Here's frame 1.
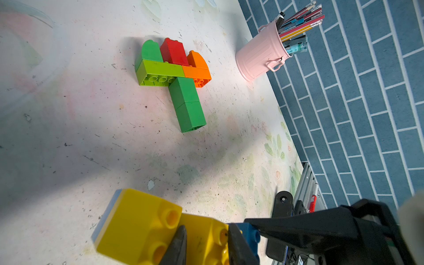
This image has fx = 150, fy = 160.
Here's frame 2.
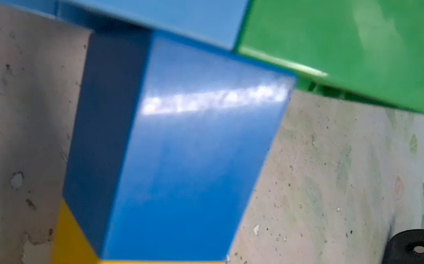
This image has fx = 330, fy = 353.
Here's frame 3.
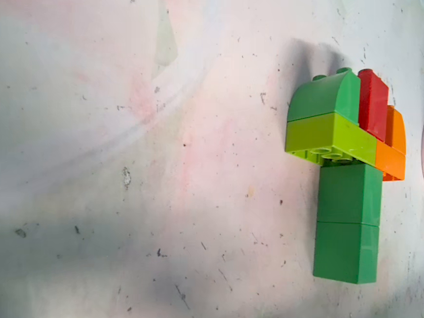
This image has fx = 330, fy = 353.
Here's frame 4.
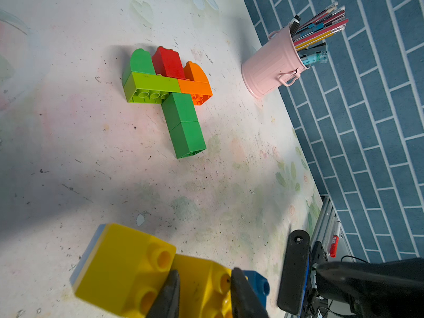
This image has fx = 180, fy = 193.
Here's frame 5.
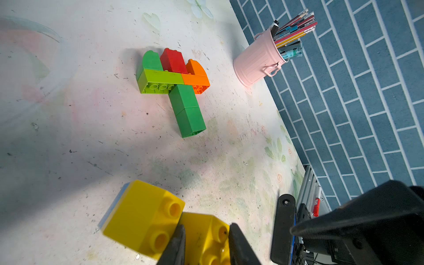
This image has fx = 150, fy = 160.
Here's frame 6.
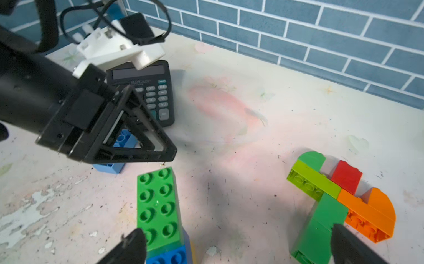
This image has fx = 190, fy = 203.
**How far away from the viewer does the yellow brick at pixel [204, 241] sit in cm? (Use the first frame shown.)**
8.1 cm.

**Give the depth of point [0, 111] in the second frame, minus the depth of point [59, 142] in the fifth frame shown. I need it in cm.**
-7.3 cm.

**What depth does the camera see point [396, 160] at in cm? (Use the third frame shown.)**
28.2 cm.

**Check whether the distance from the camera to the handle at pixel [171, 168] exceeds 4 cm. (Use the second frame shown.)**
Yes.

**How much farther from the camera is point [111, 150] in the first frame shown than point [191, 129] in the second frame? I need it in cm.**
11.7 cm.

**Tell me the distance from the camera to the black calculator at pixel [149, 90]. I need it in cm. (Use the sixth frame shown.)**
38.2 cm.

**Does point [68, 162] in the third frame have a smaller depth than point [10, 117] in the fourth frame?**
Yes.

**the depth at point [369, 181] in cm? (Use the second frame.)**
34.3 cm.

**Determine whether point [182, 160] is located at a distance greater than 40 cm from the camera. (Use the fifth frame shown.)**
No.

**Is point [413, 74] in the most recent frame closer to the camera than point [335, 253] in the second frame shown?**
No.

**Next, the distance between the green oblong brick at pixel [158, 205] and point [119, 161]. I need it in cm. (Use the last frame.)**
5.1 cm.

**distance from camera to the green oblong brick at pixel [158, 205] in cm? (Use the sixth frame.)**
16.6 cm.

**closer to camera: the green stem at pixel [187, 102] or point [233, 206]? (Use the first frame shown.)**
The green stem at pixel [187, 102].

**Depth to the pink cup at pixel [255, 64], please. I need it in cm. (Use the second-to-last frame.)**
39.8 cm.

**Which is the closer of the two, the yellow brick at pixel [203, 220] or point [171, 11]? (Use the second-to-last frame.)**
The yellow brick at pixel [203, 220].

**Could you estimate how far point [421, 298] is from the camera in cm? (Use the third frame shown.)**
44.0 cm.

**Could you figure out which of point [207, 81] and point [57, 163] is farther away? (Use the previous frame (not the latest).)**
Point [207, 81].

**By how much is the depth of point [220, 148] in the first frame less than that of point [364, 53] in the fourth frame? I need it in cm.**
18.6 cm.

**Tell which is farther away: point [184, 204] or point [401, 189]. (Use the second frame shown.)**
Point [401, 189].

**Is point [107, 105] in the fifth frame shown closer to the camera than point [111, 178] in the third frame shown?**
No.

